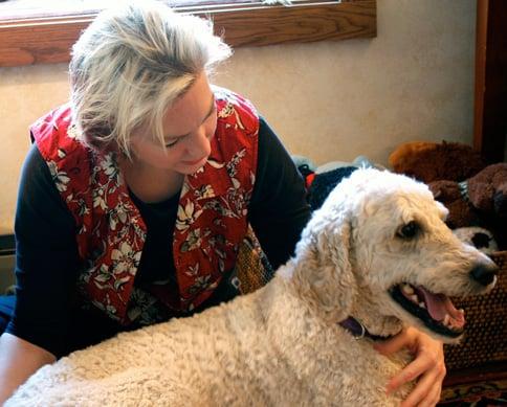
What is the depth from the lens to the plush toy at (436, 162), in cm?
199.4
